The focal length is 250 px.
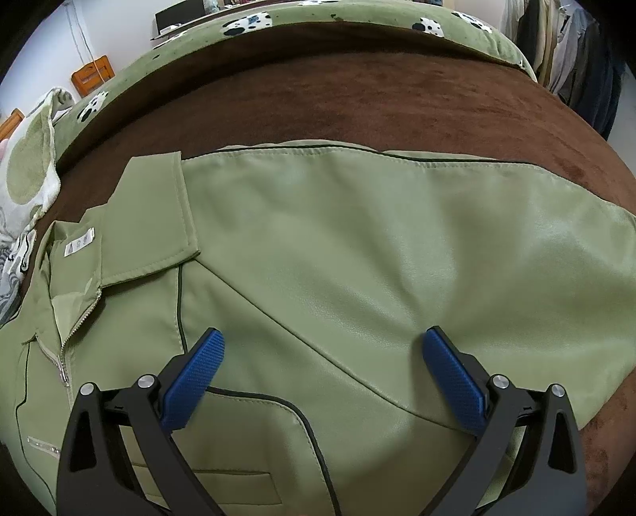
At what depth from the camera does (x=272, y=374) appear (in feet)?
0.31

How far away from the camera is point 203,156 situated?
0.16 meters

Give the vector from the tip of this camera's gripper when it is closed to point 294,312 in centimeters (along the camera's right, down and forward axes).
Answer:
(-1.1, -1.3, -2.5)

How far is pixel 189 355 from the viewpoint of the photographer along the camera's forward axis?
8.0 cm

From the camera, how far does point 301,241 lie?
0.404 feet

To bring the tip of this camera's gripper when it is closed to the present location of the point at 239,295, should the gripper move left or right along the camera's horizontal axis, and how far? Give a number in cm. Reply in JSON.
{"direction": "left", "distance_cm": 3.7}

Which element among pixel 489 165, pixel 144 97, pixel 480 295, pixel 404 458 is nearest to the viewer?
pixel 404 458

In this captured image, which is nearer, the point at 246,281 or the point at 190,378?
the point at 190,378

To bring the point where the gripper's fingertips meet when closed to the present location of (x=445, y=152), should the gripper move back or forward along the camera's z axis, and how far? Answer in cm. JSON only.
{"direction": "forward", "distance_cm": 3.7}

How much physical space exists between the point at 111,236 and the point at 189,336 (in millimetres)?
106

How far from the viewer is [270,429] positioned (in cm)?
8.2

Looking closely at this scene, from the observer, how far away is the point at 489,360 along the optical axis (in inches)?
3.41

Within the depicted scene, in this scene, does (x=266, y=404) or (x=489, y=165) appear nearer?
(x=266, y=404)

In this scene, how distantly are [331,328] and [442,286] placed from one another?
0.06 metres

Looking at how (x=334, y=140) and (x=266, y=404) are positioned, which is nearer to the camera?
(x=266, y=404)

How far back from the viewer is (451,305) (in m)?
0.10

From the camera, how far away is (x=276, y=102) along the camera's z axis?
0.798 feet

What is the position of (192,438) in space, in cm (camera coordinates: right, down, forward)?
(-5.8, 8.0, 7.9)

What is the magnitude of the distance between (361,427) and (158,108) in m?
0.57

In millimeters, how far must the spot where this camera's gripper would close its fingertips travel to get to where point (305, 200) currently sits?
71

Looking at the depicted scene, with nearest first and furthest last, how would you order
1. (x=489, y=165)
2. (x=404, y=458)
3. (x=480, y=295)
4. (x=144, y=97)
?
(x=404, y=458)
(x=480, y=295)
(x=489, y=165)
(x=144, y=97)

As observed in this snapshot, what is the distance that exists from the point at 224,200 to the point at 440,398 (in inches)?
6.19

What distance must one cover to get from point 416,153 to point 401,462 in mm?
195

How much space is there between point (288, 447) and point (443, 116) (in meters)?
0.30

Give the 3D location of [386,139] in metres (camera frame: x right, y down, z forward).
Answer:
(0.056, -0.103, 0.180)

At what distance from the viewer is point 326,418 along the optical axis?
0.08 meters

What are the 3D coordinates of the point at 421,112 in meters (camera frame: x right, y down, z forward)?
(0.107, -0.159, 0.206)
